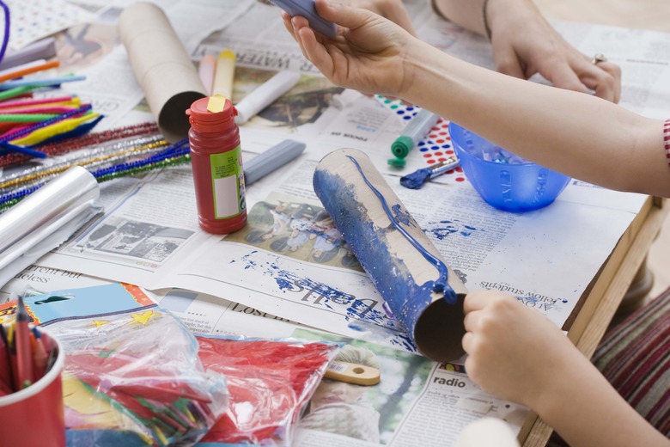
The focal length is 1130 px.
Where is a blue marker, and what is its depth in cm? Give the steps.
Pixel: (271, 160)
Opposite edges: (244, 176), (303, 143)
Apparent size = √((303 - 244)² + (176 - 143)²) = 68 px
Actual size ≈ 7.5 cm
Distance from the camera = focal length × actual size / apparent size = 1130 × 7.5 / 68 = 124.6 cm
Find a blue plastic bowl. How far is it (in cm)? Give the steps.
Pixel: (504, 174)
Opposite edges: (451, 140), (552, 201)
Apparent size = √((552 - 451)² + (201 - 140)²) = 118 px
Actual size ≈ 12.1 cm
Distance from the camera = focal length × actual size / apparent size = 1130 × 12.1 / 118 = 115.9 cm
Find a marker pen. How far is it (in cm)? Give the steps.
Pixel: (265, 94)
Opposite edges: (235, 117), (296, 71)
Apparent size = √((296 - 235)² + (117 - 71)²) = 76 px
Actual size ≈ 9.2 cm
Distance from the camera = focal length × actual size / apparent size = 1130 × 9.2 / 76 = 136.8 cm
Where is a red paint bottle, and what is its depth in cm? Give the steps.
Pixel: (217, 166)
Opposite edges: (210, 97), (224, 233)
Apparent size = √((224 - 210)² + (233 - 97)²) = 137 px
Actual size ≈ 13.3 cm
Distance from the camera = focal length × actual size / apparent size = 1130 × 13.3 / 137 = 109.7 cm
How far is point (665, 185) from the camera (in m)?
1.036
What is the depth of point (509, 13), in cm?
136.6
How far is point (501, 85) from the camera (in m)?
1.077
